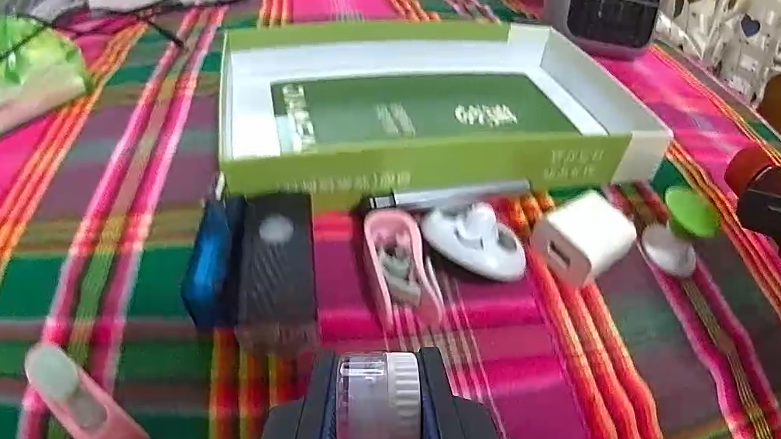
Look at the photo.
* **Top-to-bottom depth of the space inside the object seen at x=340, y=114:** 33 millimeters
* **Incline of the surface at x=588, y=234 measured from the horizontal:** 5°
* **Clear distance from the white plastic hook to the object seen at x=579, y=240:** 14 millimeters
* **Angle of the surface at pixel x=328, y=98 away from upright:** 90°
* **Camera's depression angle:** 43°
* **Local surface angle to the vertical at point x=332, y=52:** 7°
